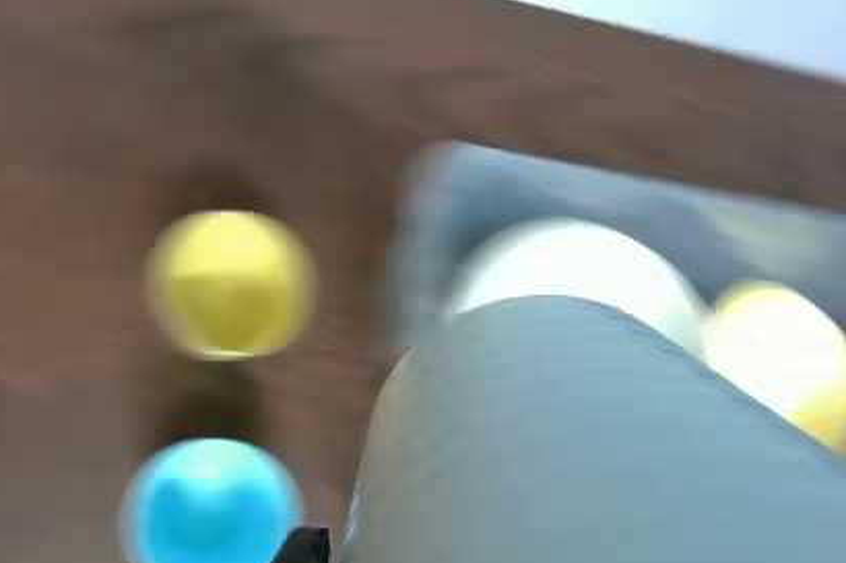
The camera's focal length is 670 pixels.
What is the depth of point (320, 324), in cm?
44.6
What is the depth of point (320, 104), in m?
0.48
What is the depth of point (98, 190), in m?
0.43
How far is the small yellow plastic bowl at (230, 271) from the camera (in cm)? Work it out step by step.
Physical span: about 8.0 cm
Edges: (231, 211), (231, 359)
Apparent span = 359 - 211 = 148 px
Depth = focal length * physical span / apparent span = 670 * 8.0 / 148 = 36.2 cm
